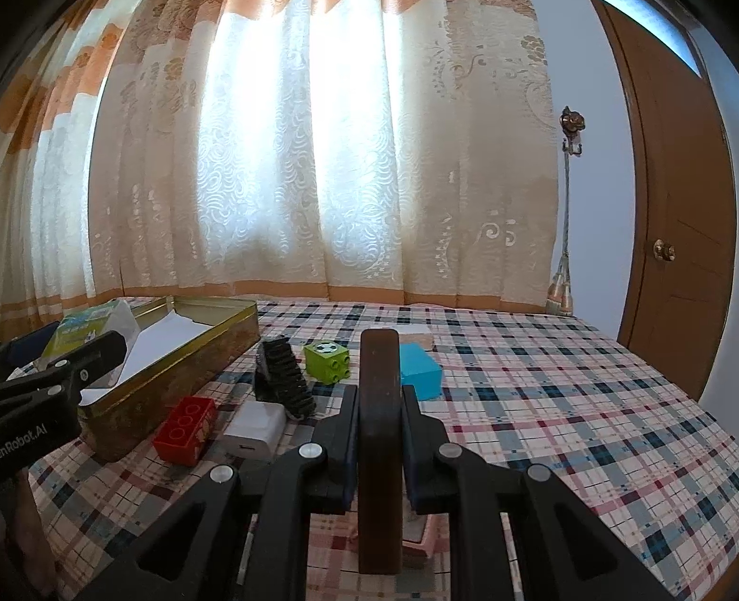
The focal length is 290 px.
[request] How long would a straight line from the checked cloth seen at x=586, y=418 to the white charger seen at x=254, y=430 be?
[reply] 301 mm.
[request] How much farther than the white charger seen at x=254, y=430 is the blue brick seen at x=418, y=369 from the camera?
[reply] 80 mm.
[request] Is it more than 890 mm from the camera to point x=392, y=278?
[reply] No.
[request] Please tell me whether the checked cloth seen at x=586, y=418 or the red brick seen at x=185, y=430 is farther from the camera.
[reply] The checked cloth.
[request] So which is further, the green cube seen at x=327, y=360 or point x=325, y=270?
[reply] Point x=325, y=270.
